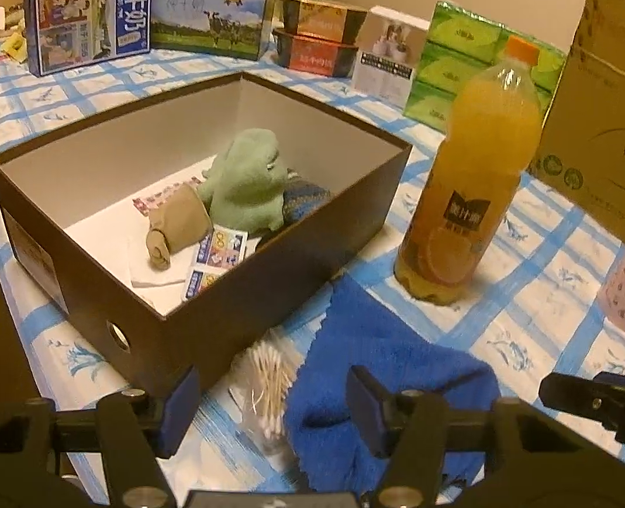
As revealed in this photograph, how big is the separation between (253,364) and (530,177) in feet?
2.23

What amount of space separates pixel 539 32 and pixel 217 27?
0.95 m

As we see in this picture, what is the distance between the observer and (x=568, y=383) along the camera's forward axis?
18.4 cm

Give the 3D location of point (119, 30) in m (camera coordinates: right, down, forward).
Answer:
(-0.419, -0.507, 0.814)

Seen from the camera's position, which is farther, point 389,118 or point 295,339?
point 389,118

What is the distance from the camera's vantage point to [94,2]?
0.73 m

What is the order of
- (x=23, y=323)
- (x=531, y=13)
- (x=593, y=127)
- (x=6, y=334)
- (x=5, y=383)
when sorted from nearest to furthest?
1. (x=23, y=323)
2. (x=593, y=127)
3. (x=5, y=383)
4. (x=6, y=334)
5. (x=531, y=13)

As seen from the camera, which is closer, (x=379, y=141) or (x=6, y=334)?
(x=379, y=141)

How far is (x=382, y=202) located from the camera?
1.526 feet

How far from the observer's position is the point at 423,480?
6.5 cm

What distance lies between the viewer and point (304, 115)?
0.52 metres

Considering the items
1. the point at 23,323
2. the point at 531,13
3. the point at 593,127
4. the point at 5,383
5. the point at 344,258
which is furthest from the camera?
the point at 531,13

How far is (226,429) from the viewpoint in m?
0.30

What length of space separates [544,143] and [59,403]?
2.785ft

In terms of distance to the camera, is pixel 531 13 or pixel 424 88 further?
pixel 531 13

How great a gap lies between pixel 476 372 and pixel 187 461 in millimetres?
246

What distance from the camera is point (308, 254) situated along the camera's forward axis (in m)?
0.35

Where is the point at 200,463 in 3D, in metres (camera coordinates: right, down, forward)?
(-0.077, 0.148, 0.276)

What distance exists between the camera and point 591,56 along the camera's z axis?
0.59m

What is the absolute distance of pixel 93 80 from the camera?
0.74 m

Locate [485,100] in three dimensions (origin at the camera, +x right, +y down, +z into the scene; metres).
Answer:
(0.149, -0.131, 0.336)

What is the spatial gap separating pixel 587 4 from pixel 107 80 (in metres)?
0.91

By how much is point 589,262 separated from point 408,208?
1.020ft
